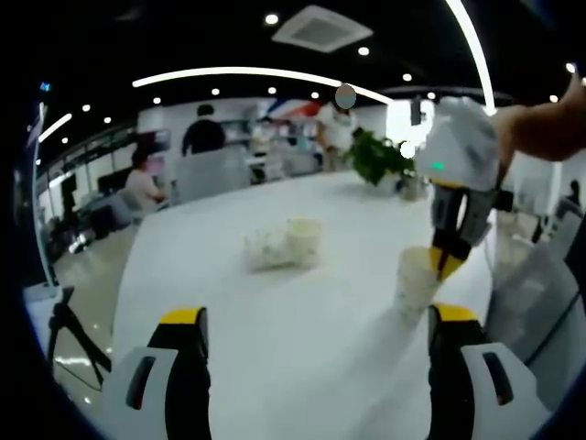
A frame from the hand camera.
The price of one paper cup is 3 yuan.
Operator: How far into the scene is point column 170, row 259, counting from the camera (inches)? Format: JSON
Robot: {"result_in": 16.4}
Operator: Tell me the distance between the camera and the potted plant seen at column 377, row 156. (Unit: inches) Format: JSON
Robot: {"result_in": 29.6}
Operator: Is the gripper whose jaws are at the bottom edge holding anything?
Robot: No, its jaws are open and empty.
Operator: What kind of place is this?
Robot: An office-like indoor space
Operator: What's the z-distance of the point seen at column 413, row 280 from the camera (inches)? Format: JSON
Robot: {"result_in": 8.6}
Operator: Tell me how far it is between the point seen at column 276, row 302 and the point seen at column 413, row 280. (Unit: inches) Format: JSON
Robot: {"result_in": 8.7}
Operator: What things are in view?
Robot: Table, paper cups, plant, people, chairs, grippers
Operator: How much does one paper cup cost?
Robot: One paper cup costs 3 yuan.
